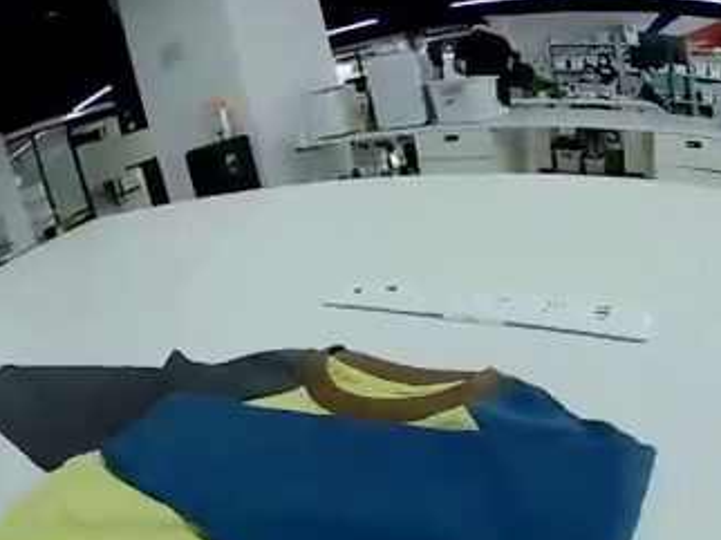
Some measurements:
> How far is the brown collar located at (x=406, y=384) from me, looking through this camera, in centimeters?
30 centimeters
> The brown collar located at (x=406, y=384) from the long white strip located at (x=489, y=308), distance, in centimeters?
13 centimeters
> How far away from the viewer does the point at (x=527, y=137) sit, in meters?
2.84 meters
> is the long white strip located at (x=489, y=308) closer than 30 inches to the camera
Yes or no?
Yes
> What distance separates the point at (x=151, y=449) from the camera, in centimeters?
26 centimeters
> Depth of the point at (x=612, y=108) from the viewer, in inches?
159 inches
